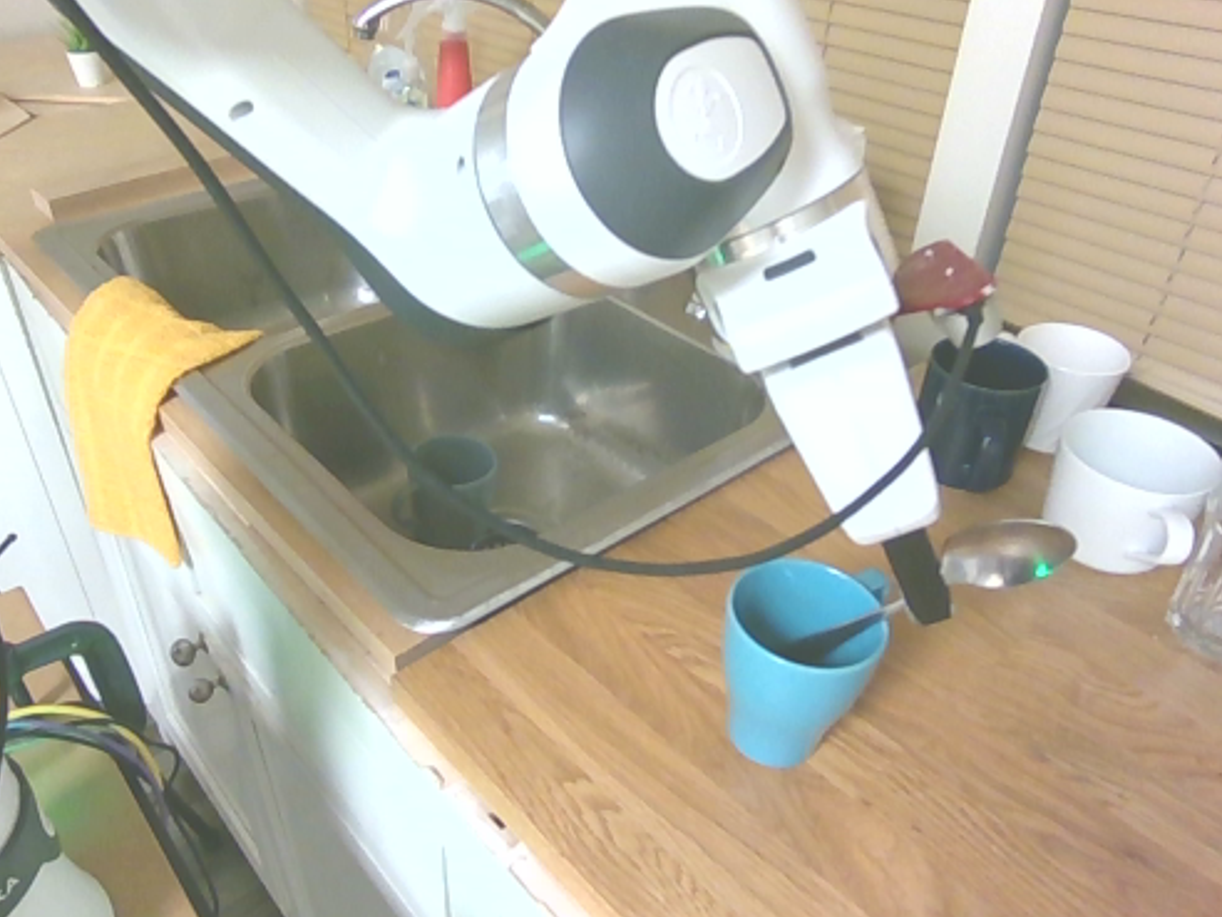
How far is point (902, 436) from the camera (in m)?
0.361
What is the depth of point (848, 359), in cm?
36.5
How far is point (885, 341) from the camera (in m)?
0.361
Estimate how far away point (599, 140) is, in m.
0.315
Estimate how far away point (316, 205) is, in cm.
39.7
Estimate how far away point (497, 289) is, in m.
0.383
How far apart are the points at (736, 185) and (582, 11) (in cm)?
8.2
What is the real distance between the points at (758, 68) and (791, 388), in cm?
11.6
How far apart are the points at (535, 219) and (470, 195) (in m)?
0.032
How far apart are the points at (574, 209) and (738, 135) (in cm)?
6.4
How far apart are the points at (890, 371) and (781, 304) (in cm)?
4.7
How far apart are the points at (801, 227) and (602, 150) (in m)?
0.117
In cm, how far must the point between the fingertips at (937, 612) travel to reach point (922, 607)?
1.5
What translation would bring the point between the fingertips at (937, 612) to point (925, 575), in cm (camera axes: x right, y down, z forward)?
-1.4, -2.1, -1.8
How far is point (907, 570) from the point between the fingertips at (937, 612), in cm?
3.7
